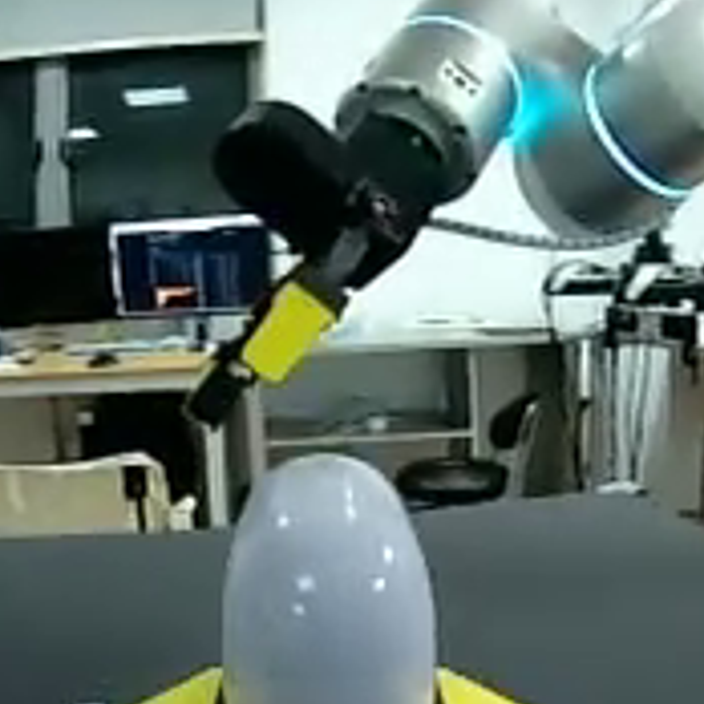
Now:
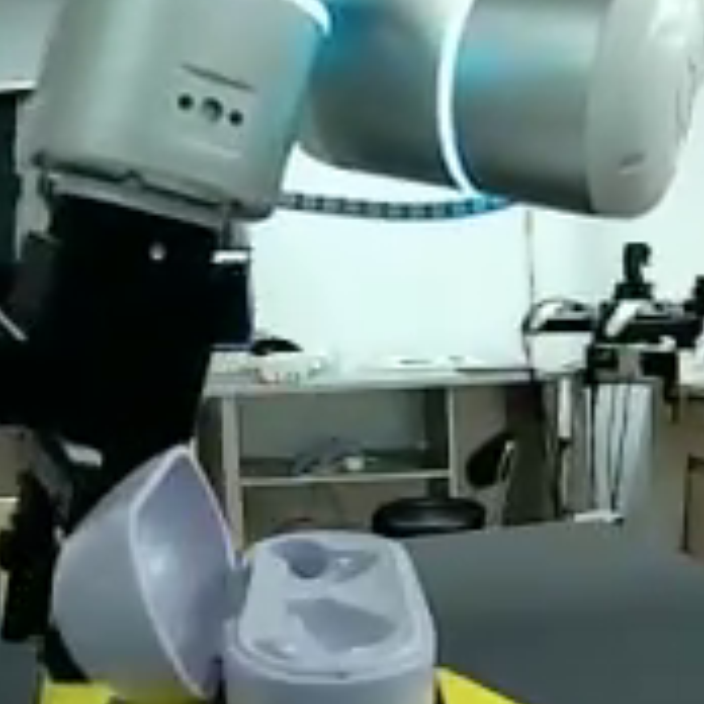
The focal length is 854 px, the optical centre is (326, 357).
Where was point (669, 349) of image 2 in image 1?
[688, 313]
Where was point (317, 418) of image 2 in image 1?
[340, 379]
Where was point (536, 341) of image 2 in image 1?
[556, 302]
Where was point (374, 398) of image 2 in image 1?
[396, 359]
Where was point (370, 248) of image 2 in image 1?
hidden
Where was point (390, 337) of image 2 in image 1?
[411, 297]
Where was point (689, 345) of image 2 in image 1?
out of view
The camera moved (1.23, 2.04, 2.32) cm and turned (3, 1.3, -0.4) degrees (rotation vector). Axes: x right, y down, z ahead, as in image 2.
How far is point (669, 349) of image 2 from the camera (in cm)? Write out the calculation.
In image 1: (688, 313)
Lens distortion: too large to triangulate
Estimated depth ≈ 204.7 cm
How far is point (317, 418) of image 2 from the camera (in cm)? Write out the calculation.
In image 1: (340, 379)
Lens distortion: small
Corrected for the turn = (340, 379) rotated by (-3, -1.3, 0.4) degrees = (320, 424)
Parallax in y = 424 - 418 = 6 px, too small to triangulate
Estimated depth ≈ 274.0 cm
